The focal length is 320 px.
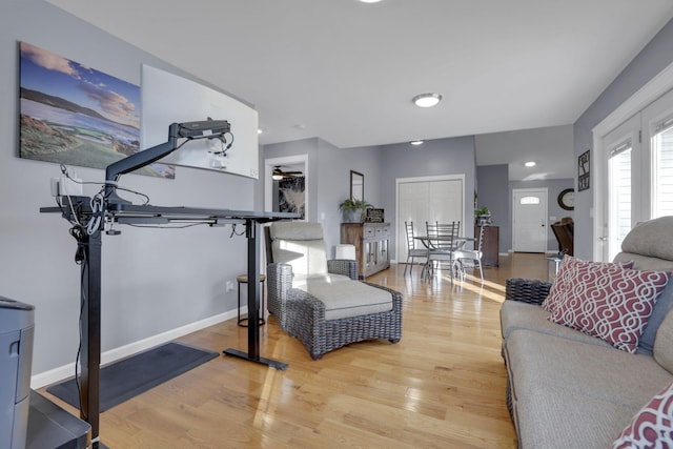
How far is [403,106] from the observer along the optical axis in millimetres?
3492

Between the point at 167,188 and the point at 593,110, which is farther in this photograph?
the point at 593,110

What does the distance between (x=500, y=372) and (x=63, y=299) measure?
2780mm

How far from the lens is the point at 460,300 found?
12.6 feet

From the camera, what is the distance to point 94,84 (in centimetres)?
208

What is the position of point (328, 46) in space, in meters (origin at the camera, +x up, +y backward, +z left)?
(1.31, -2.33, 0.06)

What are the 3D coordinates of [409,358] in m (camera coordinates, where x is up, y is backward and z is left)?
(-0.94, -2.23, -0.52)

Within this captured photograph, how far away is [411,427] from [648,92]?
2.71 m

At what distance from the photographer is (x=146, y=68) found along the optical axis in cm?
130

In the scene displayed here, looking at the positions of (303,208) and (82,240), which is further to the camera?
(303,208)

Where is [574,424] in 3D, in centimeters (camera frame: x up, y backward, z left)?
(-51, -80, -61)

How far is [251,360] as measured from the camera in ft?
7.13

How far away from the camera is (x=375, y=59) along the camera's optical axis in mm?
2504

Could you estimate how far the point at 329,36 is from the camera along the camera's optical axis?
220cm

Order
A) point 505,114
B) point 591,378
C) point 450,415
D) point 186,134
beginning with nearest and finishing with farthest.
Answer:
point 591,378 → point 186,134 → point 450,415 → point 505,114

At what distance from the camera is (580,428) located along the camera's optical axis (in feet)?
2.58

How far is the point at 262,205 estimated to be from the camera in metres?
5.33

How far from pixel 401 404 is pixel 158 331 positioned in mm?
1959

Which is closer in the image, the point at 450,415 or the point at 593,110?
the point at 450,415

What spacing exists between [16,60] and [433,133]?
4.19 meters

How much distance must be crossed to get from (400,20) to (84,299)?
2.30 metres

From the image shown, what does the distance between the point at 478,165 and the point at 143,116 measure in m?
9.12

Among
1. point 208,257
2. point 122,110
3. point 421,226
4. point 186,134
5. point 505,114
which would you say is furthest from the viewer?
point 421,226
